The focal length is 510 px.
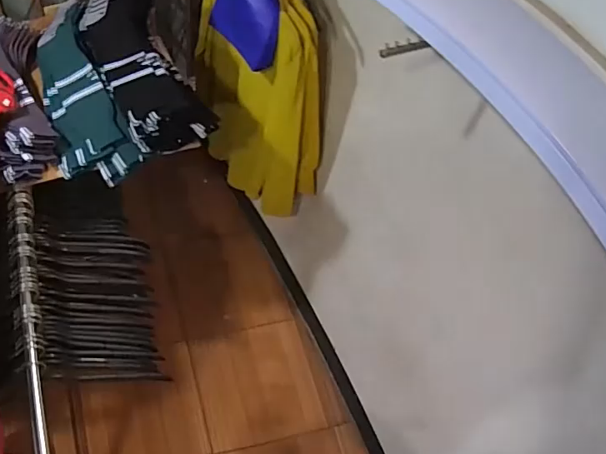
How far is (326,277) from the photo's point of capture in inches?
62.17

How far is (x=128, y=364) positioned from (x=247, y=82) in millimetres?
848

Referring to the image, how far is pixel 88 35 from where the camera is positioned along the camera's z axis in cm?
100.1

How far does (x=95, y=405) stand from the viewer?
1409 mm

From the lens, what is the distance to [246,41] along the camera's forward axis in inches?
47.72

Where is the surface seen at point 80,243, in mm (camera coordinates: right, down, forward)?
(-421, 23, 912)

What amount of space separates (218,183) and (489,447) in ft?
4.399

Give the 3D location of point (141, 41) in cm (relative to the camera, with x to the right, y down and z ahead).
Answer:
(-32.5, -42.5, 104.7)

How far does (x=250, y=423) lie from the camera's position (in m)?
1.481

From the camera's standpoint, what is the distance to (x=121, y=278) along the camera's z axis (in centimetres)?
93.2

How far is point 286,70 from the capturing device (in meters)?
1.217

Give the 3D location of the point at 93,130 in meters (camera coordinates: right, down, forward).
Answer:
(-0.384, -0.198, 0.912)

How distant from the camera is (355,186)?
4.638 feet

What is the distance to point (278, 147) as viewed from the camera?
1.374 metres
